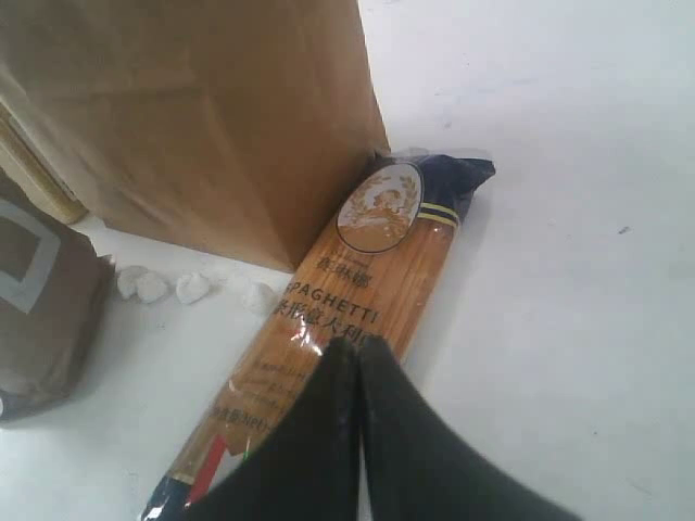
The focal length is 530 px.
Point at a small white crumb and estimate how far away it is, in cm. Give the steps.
Position in the image: (191, 284)
Endpoints: (177, 294), (206, 279)
Span in pixels = √((206 − 177)² + (294 − 279)²) = 33 px
Physical span ≈ 2.1 cm
Distance = focal length × physical span ÷ span in pixels = 530 × 2.1 ÷ 33 = 33.7 cm
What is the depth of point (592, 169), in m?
0.347
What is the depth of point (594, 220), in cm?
31.5
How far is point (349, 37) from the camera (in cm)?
32.8
